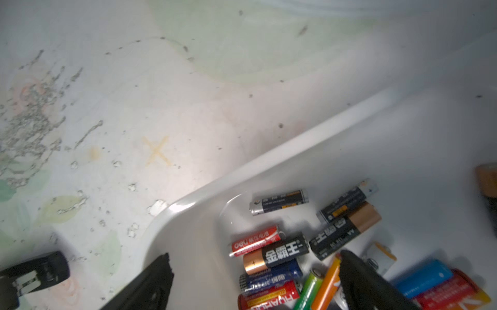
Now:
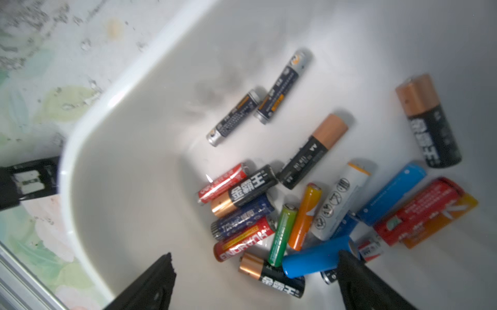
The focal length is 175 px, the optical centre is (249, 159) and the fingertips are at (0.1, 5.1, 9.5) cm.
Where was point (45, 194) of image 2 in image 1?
[42, 288]
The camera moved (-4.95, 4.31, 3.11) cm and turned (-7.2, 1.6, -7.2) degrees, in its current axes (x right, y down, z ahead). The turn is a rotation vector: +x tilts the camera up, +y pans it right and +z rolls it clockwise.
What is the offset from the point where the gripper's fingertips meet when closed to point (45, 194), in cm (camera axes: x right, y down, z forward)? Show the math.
Match in image 1: (42, 288)
Lens distortion: small, but non-square pixels can throw off triangulation
Depth ~ 14.7 cm
Right of the camera ~ -17.3 cm
Down from the camera ~ 2.8 cm
From the fingertips = (right, down, depth) - fingertips = (-17.3, 2.8, 14.7) - (0.1, 5.1, 9.5) = (-17.4, -2.3, 5.2) cm
Between the fingers? no
